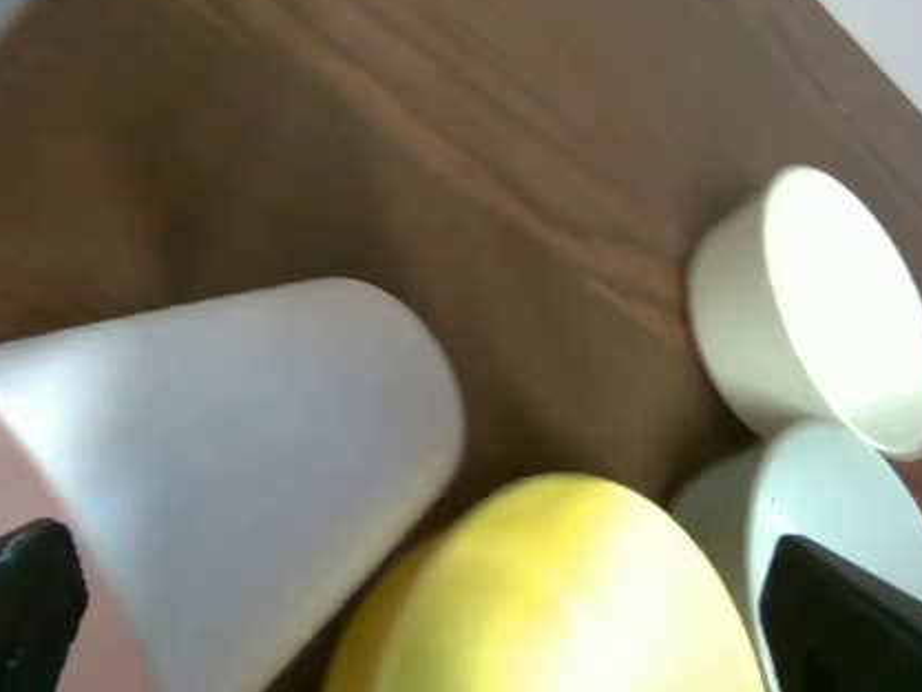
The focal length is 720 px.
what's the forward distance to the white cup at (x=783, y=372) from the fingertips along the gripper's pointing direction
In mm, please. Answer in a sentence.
Projected onto the approach axis, the distance from the fingertips to the white cup at (x=783, y=372) comes to 152 millimetres.
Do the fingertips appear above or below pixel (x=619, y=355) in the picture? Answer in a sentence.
The fingertips appear below pixel (x=619, y=355) in the picture.
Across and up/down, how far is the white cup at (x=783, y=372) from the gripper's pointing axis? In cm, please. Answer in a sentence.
The sideways and vertical offset from the gripper's axis to the white cup at (x=783, y=372) is 13.1 centimetres to the right and 4.9 centimetres down.
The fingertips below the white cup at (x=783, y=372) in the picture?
Yes.
